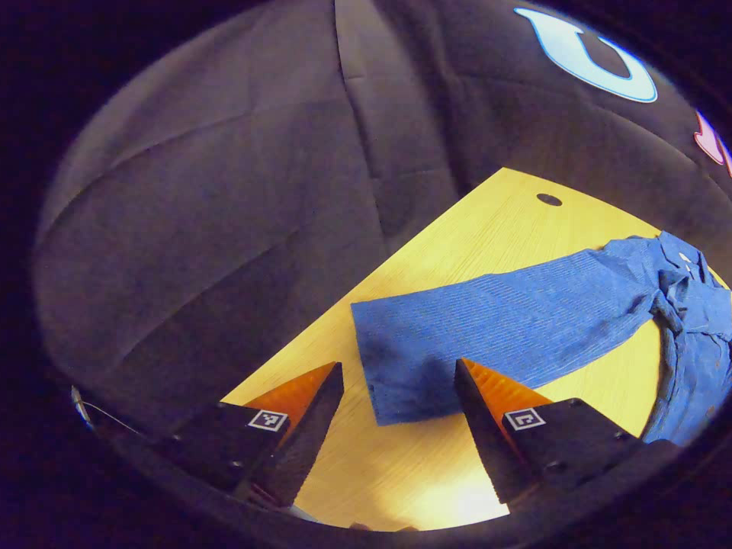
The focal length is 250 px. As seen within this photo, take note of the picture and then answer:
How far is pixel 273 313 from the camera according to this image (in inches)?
24.31

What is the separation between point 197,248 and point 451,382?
21.43 inches

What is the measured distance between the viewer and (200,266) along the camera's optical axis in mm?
462

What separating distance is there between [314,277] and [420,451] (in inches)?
22.34

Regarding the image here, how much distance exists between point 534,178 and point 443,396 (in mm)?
567

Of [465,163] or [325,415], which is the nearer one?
[325,415]

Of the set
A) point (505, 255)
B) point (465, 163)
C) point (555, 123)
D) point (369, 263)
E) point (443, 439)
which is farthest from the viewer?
point (369, 263)

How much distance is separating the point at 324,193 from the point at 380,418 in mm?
541

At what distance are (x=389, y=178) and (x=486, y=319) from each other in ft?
1.810

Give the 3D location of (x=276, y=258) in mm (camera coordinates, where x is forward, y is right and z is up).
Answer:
(563, -218, 46)

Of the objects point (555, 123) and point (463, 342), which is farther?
point (555, 123)

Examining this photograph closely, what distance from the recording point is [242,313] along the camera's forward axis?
566 mm

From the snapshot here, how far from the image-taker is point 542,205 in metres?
0.333

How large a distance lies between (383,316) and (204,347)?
1.868ft

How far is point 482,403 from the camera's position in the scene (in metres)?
0.084

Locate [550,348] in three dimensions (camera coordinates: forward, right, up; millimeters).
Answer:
(160, 160, -74)

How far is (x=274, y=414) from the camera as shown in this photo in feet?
0.254

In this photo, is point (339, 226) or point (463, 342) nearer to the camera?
point (463, 342)

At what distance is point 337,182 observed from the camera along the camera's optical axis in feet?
1.832

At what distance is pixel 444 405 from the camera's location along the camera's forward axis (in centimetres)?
15.1

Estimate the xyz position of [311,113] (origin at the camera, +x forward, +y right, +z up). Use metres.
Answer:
(0.424, -0.137, 0.408)

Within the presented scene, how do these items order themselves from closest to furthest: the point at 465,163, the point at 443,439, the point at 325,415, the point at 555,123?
the point at 325,415 < the point at 443,439 < the point at 555,123 < the point at 465,163

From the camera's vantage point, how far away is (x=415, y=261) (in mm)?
276
